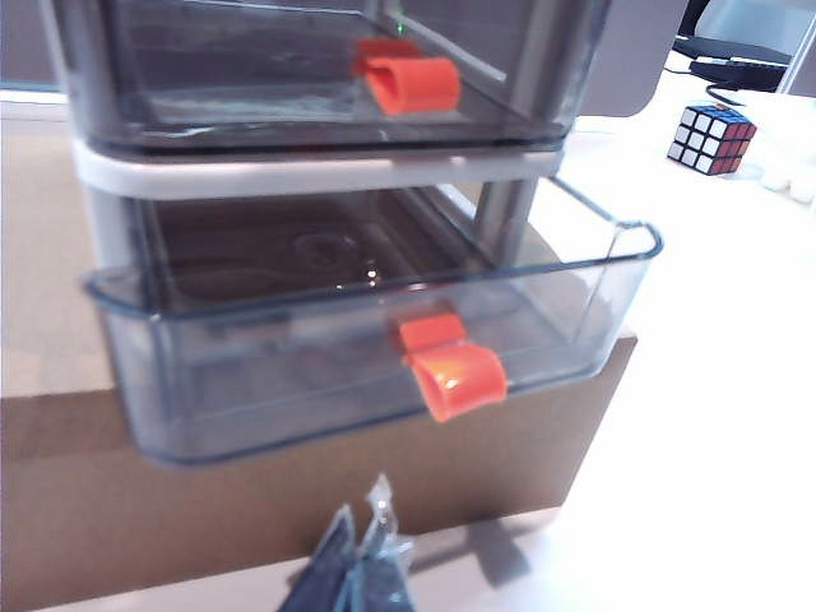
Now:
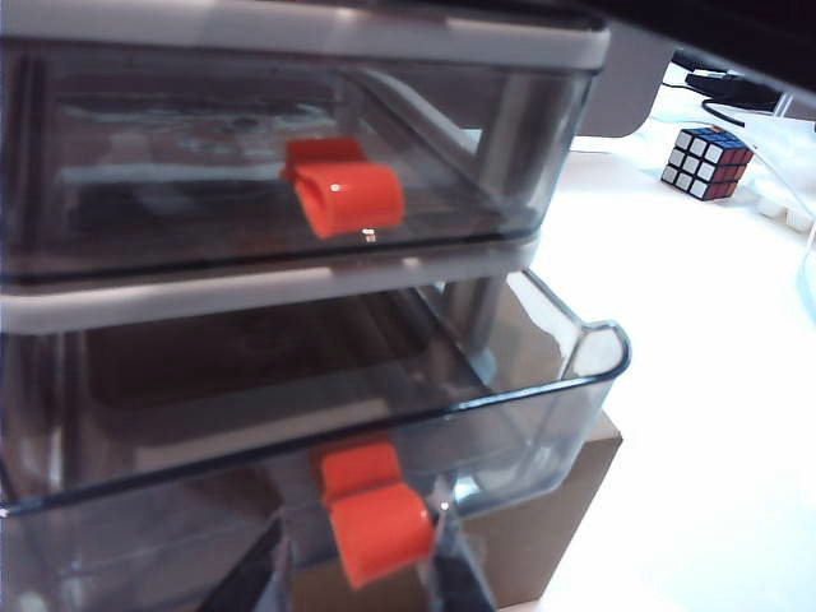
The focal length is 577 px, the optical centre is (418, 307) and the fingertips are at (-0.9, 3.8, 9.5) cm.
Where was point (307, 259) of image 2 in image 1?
[373, 151]
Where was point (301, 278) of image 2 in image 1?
[368, 168]
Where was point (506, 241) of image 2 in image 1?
[536, 148]
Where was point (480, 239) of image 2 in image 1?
[514, 143]
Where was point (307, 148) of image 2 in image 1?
[371, 42]
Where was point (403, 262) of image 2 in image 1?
[451, 159]
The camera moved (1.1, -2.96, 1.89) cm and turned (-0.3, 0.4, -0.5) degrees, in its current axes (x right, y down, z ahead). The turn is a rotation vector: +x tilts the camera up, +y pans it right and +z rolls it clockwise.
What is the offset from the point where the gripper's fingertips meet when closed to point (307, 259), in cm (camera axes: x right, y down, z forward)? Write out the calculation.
Same point in image 1: (373, 151)
Lens distortion: small
Without the rotation = (373, 151) rotated by (0.3, -0.4, 0.5) degrees = (370, 147)
Disparity in y = 147 − 259 = -112 px
Pixels from centre = 147 − 307 = -160 px
Depth = (focal length × move down − pixels from centre × move ahead) ÷ disparity = (577 × (-2.96) − (-160) × 1.89) ÷ (-112) = (-1707.92 − (-302.4)) ÷ (-112) = -1405.52 ÷ (-112) = 12.5 cm
Right of the camera = (x − centre x) × depth ÷ focal length = (307 − 418) × 12.5 ÷ 577 = -2.4 cm
Down from the camera = (y − centre y) × depth ÷ focal length = (259 − 307) × 12.5 ÷ 577 = -1.0 cm
Offset = (right, down, depth) − fingertips = (-2.4, -1.0, 12.5) − (-0.9, 3.8, 9.5) = (-1.5, -4.8, 3.0) cm
Is that point where the fingertips would close? no
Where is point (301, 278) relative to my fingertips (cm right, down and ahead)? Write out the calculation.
Same point in image 1: (368, 168)
Lens distortion: small
Without the rotation = (368, 168) rotated by (0.3, -0.4, 0.5) degrees = (365, 164)
Disparity in y = 164 − 278 = -114 px
Pixels from centre = 164 − 307 = -143 px
Depth = (focal length × move down − pixels from centre × move ahead) ÷ disparity = (577 × (-2.96) − (-143) × 1.89) ÷ (-114) = (-1707.92 − (-270.27)) ÷ (-114) = -1437.65 ÷ (-114) = 12.6 cm
Right of the camera = (x − centre x) × depth ÷ focal length = (301 − 418) × 12.6 ÷ 577 = -2.6 cm
Down from the camera = (y − centre y) × depth ÷ focal length = (278 − 307) × 12.6 ÷ 577 = -0.6 cm
Offset = (right, down, depth) − fingertips = (-2.6, -0.6, 12.6) − (-0.9, 3.8, 9.5) = (-1.7, -4.4, 3.1) cm
Is that point where the fingertips would close? no
